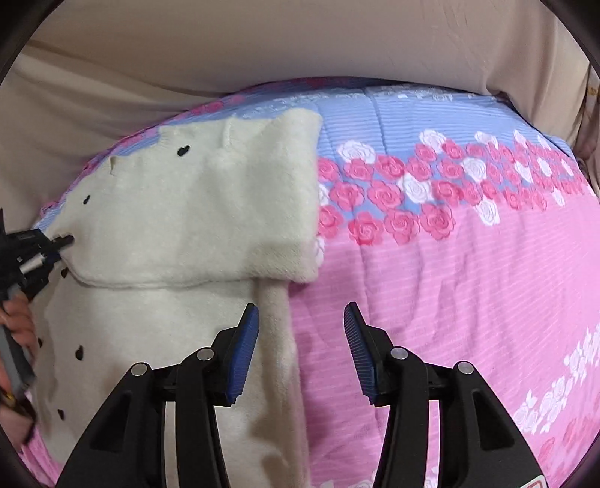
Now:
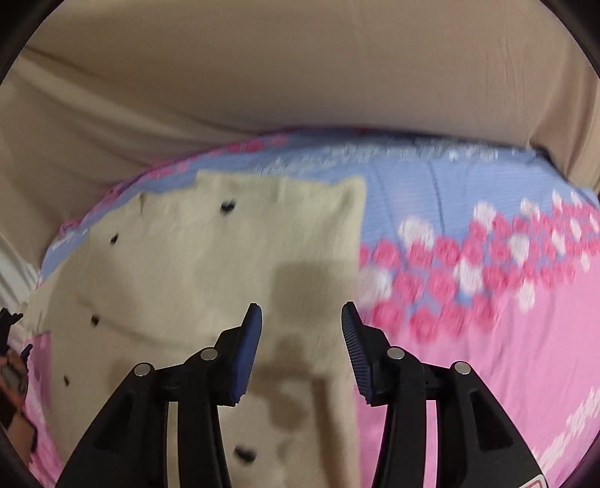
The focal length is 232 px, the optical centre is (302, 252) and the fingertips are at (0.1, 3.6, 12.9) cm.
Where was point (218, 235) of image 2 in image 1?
[178, 176]
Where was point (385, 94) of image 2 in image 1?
[327, 44]
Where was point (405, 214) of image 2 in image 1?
[346, 139]
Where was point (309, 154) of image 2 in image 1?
[262, 104]
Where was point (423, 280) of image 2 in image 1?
[363, 190]
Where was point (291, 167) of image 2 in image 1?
[245, 115]
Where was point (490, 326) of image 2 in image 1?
[445, 233]
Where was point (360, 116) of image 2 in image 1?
[312, 70]
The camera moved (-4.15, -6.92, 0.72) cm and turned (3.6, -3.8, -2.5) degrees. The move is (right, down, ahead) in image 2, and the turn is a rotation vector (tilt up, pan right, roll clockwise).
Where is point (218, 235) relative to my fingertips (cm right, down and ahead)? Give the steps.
In image 1: (178, 176)
Lens distortion: too large to triangulate
Depth ~ 23.9 cm
Right of the camera ~ -9.1 cm
Down from the camera ~ -1.9 cm
Offset = (right, down, depth) - fingertips = (-9.1, -1.9, 23.9) - (0.1, 3.6, 12.9) = (-9.2, -5.5, 11.0) cm
If I closed now, would that point be between the fingertips? no
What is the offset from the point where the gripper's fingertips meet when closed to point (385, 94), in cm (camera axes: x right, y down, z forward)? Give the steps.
In image 1: (327, 44)
Lens distortion: too large to triangulate
Depth ~ 21.2 cm
Right of the camera ~ 9.7 cm
Down from the camera ~ -18.5 cm
Offset = (right, down, depth) - fingertips = (9.7, -18.5, 21.2) - (0.1, 3.6, 12.9) = (9.6, -22.1, 8.3) cm
If I closed now, would that point be between the fingertips? no
